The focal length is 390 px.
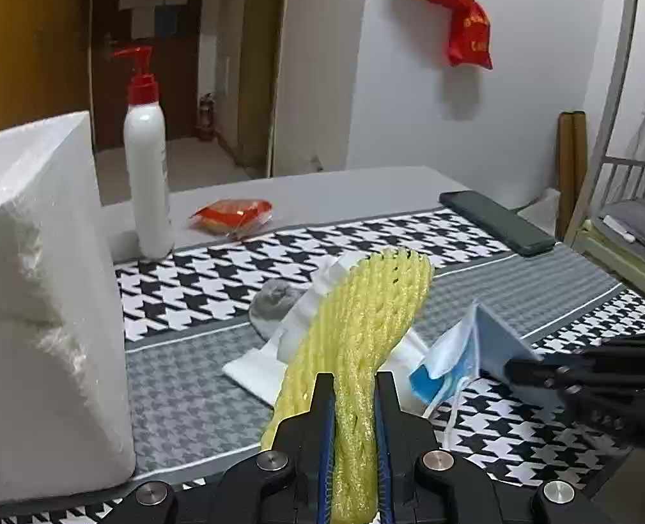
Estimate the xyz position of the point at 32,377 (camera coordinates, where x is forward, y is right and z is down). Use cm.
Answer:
(11.7, -11.3, 4.2)

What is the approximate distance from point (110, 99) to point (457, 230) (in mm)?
3689

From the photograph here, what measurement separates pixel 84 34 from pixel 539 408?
3666 mm

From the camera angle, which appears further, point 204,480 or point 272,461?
point 204,480

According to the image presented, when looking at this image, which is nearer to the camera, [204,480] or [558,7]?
[204,480]

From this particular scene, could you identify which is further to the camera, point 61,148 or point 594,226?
point 594,226

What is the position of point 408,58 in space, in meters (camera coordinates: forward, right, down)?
(1.324, 0.311, -0.775)

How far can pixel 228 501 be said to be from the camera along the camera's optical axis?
0.202 feet

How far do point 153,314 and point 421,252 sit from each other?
0.27 metres

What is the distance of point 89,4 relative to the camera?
2.47 meters

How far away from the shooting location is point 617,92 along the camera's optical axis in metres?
0.96

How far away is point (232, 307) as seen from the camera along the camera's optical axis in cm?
31.1

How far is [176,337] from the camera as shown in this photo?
276 mm

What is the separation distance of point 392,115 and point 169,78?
8.994ft

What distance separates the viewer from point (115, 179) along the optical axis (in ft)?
8.62

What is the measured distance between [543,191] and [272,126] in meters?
1.64

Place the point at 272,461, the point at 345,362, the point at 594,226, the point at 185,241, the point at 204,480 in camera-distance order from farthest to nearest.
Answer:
the point at 594,226, the point at 185,241, the point at 204,480, the point at 345,362, the point at 272,461

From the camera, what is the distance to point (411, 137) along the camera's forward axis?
4.990ft

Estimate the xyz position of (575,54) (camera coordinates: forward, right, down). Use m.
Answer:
(1.646, 1.382, -1.197)

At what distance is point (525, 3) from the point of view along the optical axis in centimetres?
136.4

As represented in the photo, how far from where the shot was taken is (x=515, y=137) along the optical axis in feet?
5.82

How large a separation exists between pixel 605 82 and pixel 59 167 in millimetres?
2589

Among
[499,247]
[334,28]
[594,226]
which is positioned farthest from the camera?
[334,28]
